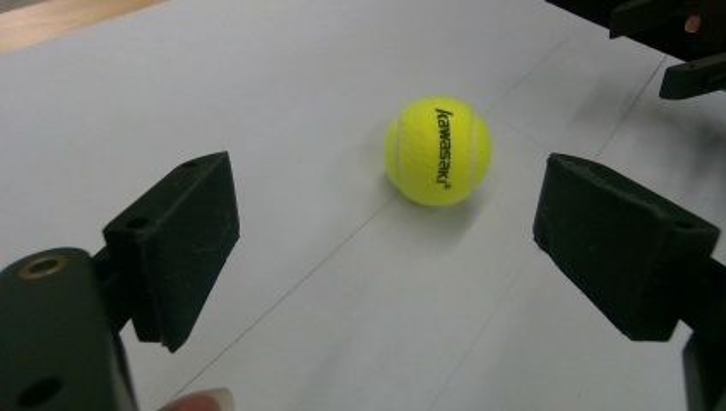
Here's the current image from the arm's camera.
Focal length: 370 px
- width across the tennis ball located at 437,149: 2.4 inches
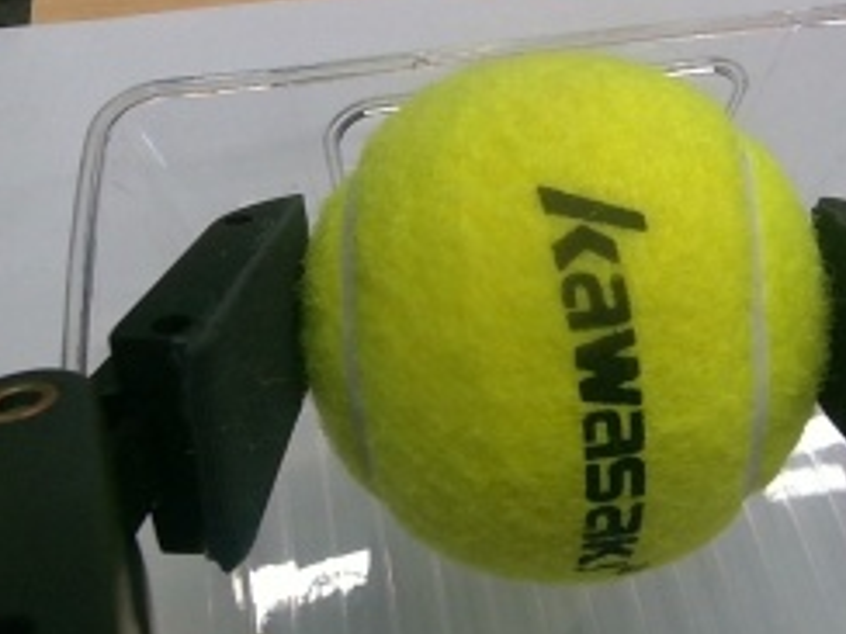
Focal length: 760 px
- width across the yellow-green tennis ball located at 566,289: 2.0 inches
